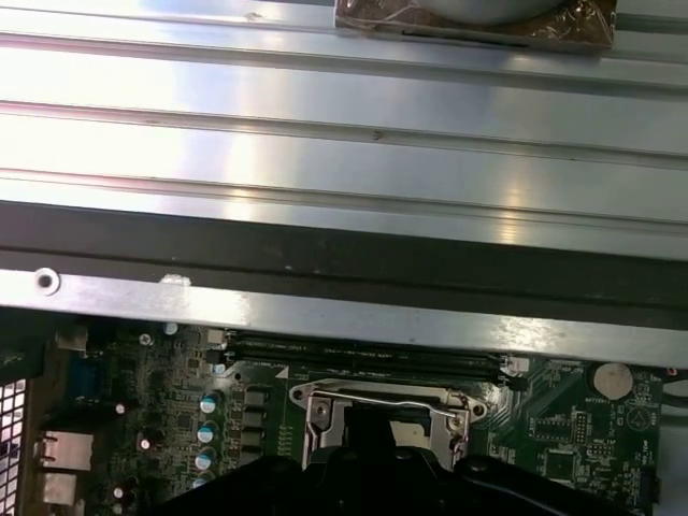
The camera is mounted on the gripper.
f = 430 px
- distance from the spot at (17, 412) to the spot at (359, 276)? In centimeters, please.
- about 19.1 centimeters
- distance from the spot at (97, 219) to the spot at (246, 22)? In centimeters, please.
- about 22.4 centimeters
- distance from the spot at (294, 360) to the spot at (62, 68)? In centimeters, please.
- about 21.9 centimeters
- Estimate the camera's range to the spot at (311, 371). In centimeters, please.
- about 22.2 centimeters
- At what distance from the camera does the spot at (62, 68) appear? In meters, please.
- about 0.249 meters
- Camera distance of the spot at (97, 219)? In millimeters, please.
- about 73 millimeters
